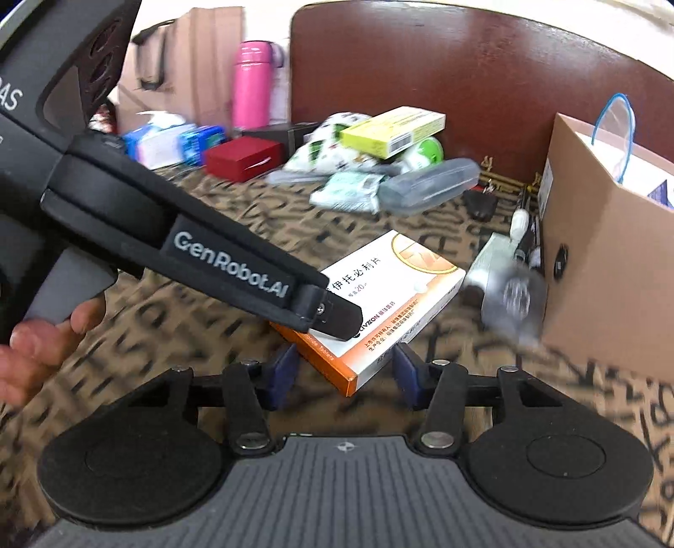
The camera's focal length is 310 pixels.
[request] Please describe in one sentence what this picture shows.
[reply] A black hand-held gripper is positioned at a white and orange box on a patterned brown cloth, with assorted packets, boxes and other household items in the background.
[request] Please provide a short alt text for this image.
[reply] Gripper at a box on patterned cloth
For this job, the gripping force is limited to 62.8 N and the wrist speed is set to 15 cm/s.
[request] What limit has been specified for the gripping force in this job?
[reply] 62.8 N
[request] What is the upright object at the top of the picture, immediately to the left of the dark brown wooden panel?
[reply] It is a pink bottle that resembles a thermos flask.
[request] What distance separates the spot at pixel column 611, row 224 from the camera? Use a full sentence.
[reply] The spot at pixel column 611, row 224 appears at a camera distance of 11.5 centimeters.
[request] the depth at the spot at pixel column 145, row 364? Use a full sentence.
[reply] In camera coordinates, the spot at pixel column 145, row 364 has a depth of 15.5 centimeters.
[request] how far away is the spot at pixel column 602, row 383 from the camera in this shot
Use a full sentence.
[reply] From where the picture was taken, the spot at pixel column 602, row 383 is about 14.7 centimeters away.
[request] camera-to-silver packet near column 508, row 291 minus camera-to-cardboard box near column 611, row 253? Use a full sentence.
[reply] The range offset of the silver packet near column 508, row 291 beyond the cardboard box near column 611, row 253 is 6.8 centimeters.
